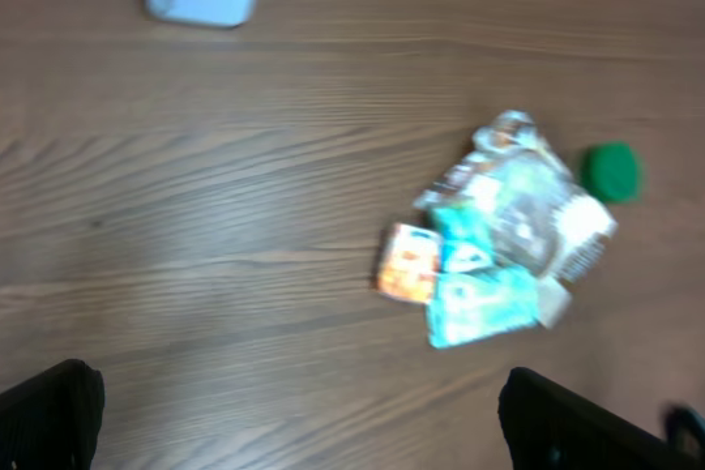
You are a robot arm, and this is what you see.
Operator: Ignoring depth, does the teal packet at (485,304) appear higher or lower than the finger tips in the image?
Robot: higher
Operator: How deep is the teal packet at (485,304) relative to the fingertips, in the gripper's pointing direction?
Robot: 304 mm
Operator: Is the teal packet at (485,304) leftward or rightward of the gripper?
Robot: right
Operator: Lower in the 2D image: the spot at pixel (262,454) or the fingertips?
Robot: the spot at pixel (262,454)
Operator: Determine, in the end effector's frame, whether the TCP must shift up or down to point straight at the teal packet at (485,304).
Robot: down
